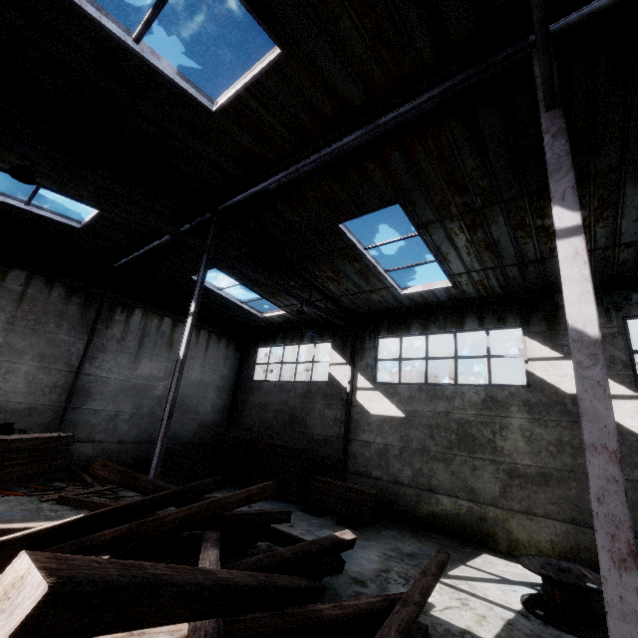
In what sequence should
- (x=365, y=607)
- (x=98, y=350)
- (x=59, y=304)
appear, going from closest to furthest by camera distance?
(x=365, y=607) < (x=59, y=304) < (x=98, y=350)

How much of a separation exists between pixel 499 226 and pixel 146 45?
8.37m

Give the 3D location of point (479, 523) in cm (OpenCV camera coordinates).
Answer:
(496, 631, 982)

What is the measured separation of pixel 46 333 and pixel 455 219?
15.1 meters

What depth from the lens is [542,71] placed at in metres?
3.74

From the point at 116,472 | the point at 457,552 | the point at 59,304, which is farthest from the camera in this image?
the point at 59,304

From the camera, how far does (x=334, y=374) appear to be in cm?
1495

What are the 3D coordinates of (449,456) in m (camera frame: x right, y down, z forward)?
(4.45, 4.69, 10.92)

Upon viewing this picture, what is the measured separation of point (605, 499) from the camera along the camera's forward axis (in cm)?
281

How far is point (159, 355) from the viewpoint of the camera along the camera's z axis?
15734mm

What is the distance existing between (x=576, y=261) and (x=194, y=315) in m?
7.91

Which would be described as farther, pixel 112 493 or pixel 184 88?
pixel 112 493

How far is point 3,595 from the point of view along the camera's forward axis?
128 cm

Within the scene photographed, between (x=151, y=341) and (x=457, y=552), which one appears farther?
(x=151, y=341)

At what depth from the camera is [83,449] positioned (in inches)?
511

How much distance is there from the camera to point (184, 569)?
89.2 inches

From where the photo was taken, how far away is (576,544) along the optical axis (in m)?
8.41

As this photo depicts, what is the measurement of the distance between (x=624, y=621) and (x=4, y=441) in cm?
918

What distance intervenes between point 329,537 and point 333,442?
8.12 meters

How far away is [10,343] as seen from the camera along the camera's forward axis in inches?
458

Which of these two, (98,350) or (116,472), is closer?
(116,472)

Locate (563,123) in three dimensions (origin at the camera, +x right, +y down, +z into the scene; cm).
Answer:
(310, -248, 404)

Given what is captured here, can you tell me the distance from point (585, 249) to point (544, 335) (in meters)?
8.23
